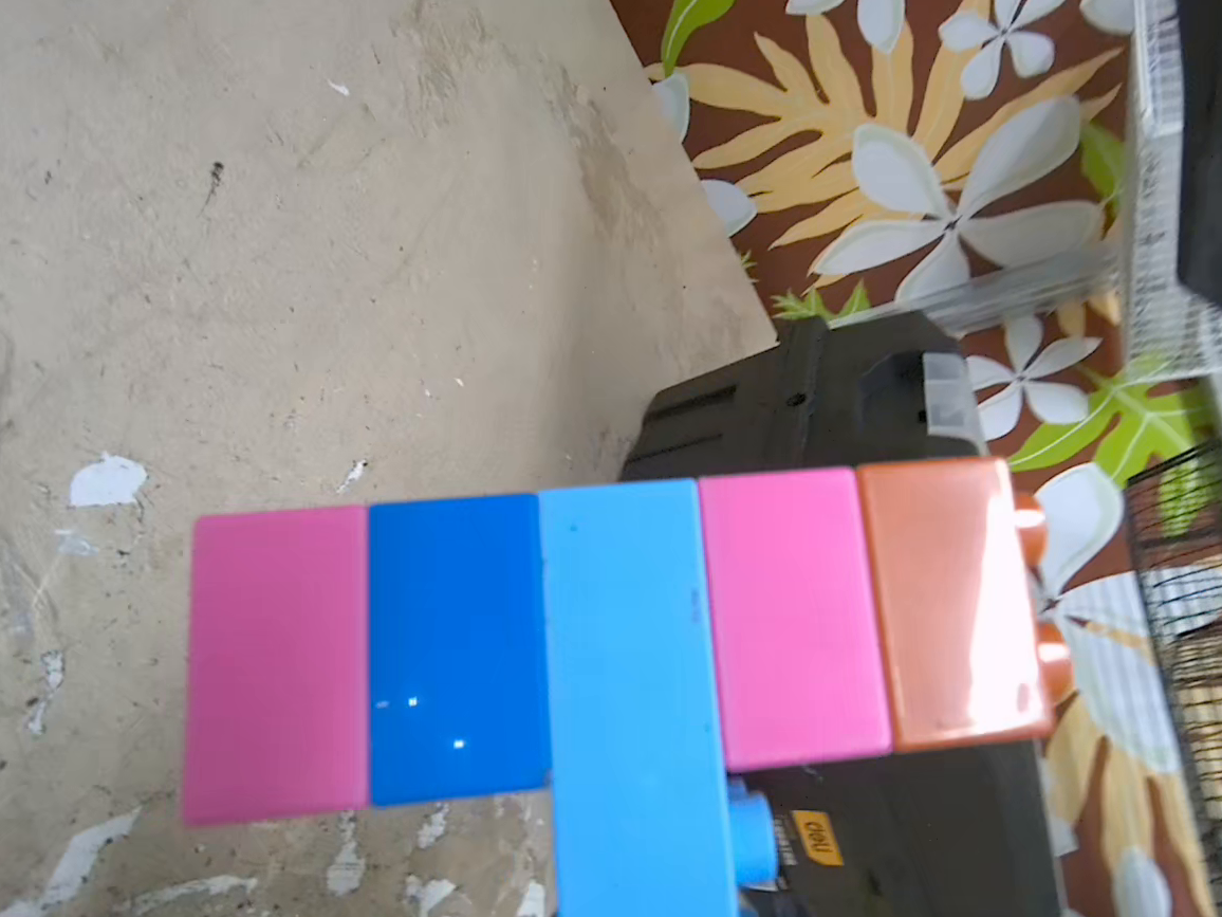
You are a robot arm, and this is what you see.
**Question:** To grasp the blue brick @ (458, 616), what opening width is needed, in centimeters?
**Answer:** 1.9

